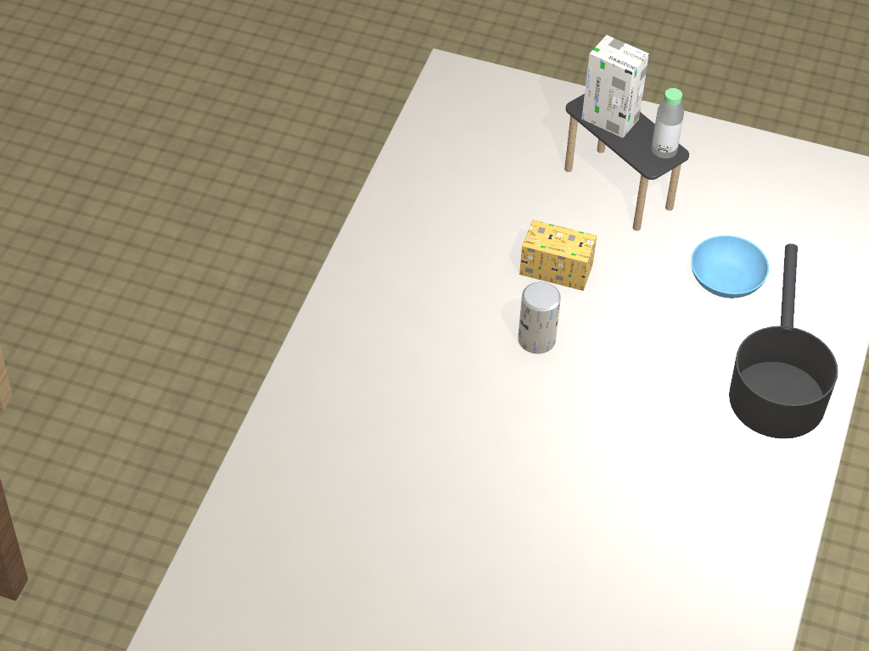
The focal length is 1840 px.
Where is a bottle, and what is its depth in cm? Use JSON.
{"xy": [668, 125], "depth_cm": 322.4}
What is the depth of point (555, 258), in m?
3.245
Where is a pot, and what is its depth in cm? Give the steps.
Pixel: (782, 372)
Opposite edges: (756, 331), (835, 360)
Size in pixels = sqrt((835 - 756)^2 + (360 - 331)^2) = 84 px
Physical size: about 14.0 cm
Depth = focal length * physical size / size in pixels = 1840 * 14.0 / 84 = 306.7 cm
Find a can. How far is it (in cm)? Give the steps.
Pixel: (539, 317)
Opposite edges: (520, 315), (558, 320)
Size in pixels = sqrt((558 - 520)^2 + (320 - 315)^2) = 38 px
Physical size: about 6.5 cm
Depth = focal length * physical size / size in pixels = 1840 * 6.5 / 38 = 314.7 cm
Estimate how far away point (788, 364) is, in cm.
318.5
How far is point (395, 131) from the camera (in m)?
3.532
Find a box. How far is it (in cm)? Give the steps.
Pixel: (557, 255)
Opposite edges: (522, 246), (592, 263)
Size in pixels = sqrt((592 - 522)^2 + (263 - 246)^2) = 72 px
Physical size: about 12.8 cm
Depth = focal length * physical size / size in pixels = 1840 * 12.8 / 72 = 327.1 cm
